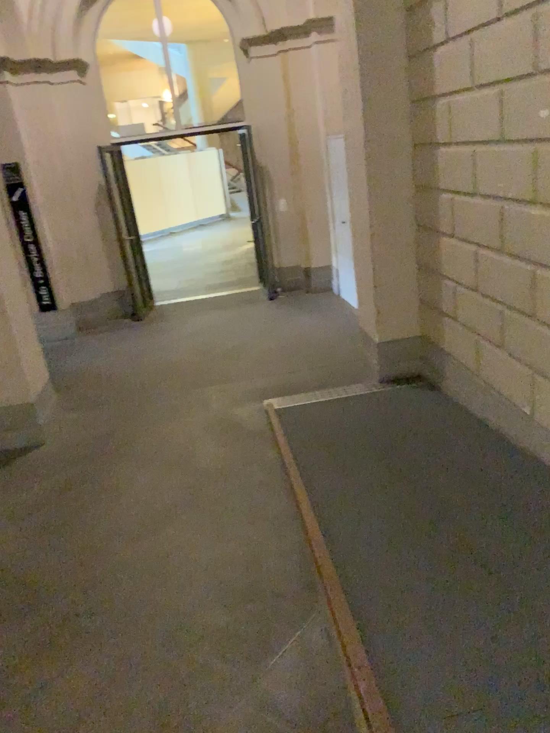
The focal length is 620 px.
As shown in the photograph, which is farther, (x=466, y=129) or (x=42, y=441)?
(x=42, y=441)

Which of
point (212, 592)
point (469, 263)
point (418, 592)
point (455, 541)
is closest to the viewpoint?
point (418, 592)

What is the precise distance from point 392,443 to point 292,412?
932 millimetres

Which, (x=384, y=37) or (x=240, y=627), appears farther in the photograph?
(x=384, y=37)

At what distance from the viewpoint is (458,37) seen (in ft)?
10.7

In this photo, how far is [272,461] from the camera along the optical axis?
396 cm

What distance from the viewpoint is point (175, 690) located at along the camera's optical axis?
2348mm

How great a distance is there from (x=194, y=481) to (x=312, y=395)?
4.33 ft

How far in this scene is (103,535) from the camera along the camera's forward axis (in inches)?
133

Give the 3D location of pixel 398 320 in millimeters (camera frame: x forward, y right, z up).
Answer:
(4840, 979, 297)

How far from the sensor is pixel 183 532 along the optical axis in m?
3.32

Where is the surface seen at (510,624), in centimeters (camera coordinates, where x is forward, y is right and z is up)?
(208, 80, -90)

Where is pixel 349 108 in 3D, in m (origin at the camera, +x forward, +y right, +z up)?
(4.47, 0.55, 1.81)

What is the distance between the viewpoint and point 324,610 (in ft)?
8.63

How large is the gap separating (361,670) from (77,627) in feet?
4.60

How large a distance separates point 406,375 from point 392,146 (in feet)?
5.72

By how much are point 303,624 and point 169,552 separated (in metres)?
0.90

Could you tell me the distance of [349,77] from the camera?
4.35 meters

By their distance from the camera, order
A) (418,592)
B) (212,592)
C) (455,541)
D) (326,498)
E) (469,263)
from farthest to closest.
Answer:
(469,263) > (326,498) > (212,592) > (455,541) > (418,592)

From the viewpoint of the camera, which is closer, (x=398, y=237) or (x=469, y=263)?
(x=469, y=263)

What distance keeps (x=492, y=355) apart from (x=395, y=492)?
99 cm

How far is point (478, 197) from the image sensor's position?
332cm

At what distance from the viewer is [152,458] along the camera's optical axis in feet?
13.8
